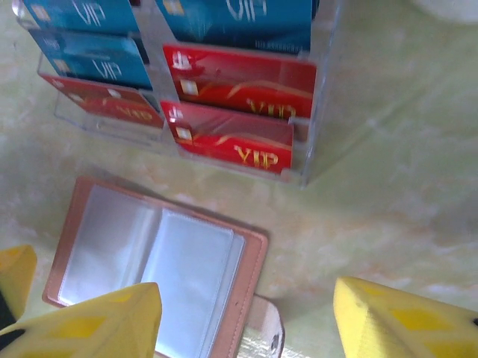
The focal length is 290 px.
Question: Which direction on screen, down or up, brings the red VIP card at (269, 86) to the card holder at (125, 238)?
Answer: Down.

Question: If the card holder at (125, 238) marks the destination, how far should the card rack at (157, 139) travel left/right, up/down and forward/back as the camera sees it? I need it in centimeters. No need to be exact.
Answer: 2 cm left; 8 cm down; 1 cm back.

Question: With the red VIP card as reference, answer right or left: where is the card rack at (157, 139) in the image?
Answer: Left.

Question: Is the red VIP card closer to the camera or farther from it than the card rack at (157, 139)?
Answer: Closer.

